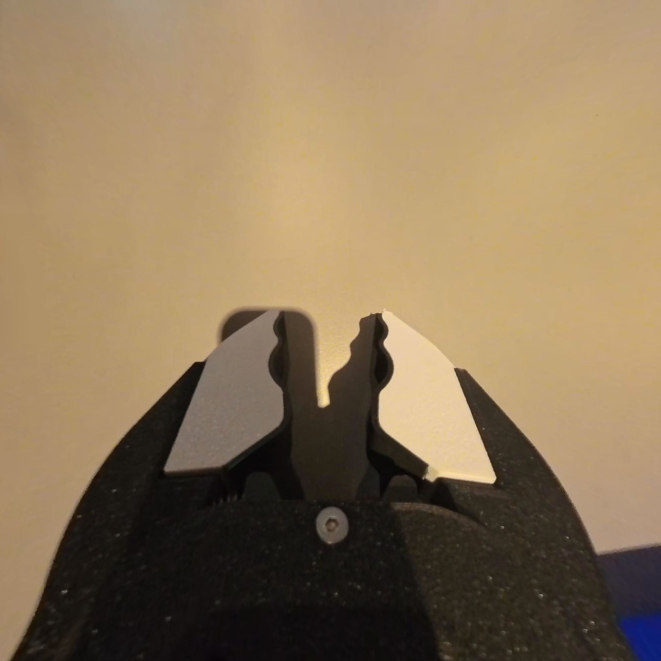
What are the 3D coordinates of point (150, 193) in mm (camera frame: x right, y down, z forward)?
(-101, -77, 156)

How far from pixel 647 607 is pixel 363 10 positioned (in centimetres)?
38.2

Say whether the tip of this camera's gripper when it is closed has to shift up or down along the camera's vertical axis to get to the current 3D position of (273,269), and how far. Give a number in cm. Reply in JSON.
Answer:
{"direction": "up", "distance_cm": 2.3}

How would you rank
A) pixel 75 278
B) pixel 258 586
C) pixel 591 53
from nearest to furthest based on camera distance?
pixel 258 586
pixel 75 278
pixel 591 53

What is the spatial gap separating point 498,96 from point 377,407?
233mm

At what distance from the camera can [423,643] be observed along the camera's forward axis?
3.7 centimetres

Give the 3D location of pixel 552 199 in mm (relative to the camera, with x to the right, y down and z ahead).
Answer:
(139, -82, 174)

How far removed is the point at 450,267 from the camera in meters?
0.16

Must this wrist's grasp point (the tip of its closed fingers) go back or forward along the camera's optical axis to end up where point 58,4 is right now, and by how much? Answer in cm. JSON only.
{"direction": "forward", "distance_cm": 3.3}

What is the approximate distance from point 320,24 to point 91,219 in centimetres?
19.5

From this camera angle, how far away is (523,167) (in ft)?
0.58

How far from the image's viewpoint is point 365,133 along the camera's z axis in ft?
0.57

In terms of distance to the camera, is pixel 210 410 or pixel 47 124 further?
pixel 47 124

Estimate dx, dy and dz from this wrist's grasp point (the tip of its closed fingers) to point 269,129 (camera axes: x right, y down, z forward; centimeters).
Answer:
(-3.7, -11.2, 2.7)

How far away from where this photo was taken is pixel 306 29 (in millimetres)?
186

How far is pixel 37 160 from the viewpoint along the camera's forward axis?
0.15 m

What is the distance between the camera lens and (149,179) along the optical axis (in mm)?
158

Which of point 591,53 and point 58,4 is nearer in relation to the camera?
point 58,4

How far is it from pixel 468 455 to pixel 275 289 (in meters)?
0.12

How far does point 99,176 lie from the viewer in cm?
15.6

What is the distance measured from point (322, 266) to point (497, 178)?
0.13m

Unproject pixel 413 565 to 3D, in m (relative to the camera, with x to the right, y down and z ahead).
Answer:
(0.013, 0.037, 0.044)

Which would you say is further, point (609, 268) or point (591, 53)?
point (591, 53)

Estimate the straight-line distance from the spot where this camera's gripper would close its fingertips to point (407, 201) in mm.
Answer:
85

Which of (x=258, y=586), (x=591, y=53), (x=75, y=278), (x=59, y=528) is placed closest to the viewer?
(x=258, y=586)

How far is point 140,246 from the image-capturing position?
0.15 metres

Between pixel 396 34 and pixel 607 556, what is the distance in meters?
0.33
